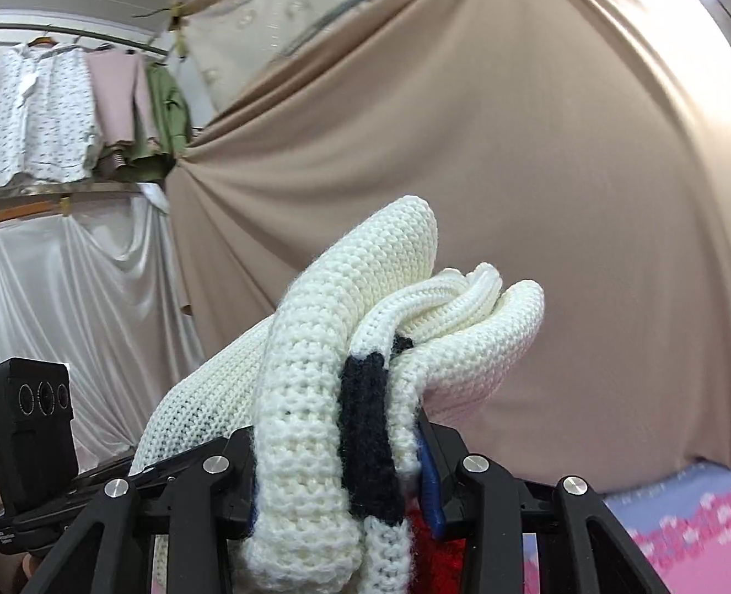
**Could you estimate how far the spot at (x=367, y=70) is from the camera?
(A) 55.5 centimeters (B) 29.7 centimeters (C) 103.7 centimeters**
(A) 55.5 centimeters

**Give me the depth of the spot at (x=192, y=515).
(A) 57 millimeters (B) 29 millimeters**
(A) 57 millimeters

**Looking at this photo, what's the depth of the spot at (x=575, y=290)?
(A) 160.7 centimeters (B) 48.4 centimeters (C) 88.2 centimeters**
(B) 48.4 centimeters

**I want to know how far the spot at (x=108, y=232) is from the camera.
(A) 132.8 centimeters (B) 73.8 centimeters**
(B) 73.8 centimeters

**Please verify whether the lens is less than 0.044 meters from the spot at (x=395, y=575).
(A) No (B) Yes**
(A) No

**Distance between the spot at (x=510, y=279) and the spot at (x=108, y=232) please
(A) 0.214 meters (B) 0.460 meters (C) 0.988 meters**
(C) 0.988 meters

